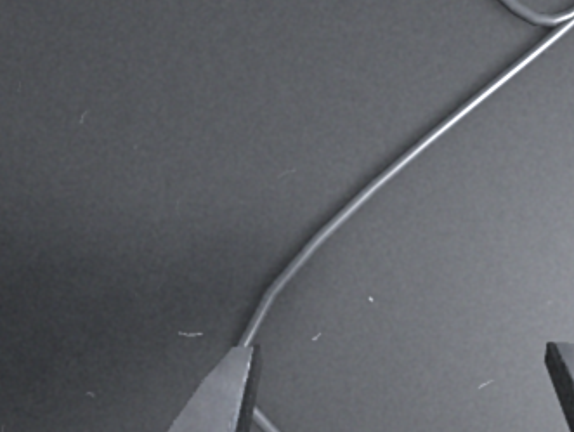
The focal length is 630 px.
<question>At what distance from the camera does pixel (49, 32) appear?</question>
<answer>Seen from the camera, pixel (49, 32) lies at a depth of 29.5 centimeters.</answer>
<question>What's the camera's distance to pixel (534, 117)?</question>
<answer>The z-distance from the camera to pixel (534, 117) is 24.8 centimeters.</answer>
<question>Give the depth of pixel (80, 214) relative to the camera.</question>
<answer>Seen from the camera, pixel (80, 214) lies at a depth of 28.6 centimeters.</answer>
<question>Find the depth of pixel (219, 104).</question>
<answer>The estimated depth of pixel (219, 104) from the camera is 27.6 centimeters.</answer>
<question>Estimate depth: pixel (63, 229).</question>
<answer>In camera coordinates, pixel (63, 229) has a depth of 28.7 centimeters.</answer>
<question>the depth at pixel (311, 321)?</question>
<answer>Judging by eye, pixel (311, 321) is 26.2 centimeters from the camera.</answer>
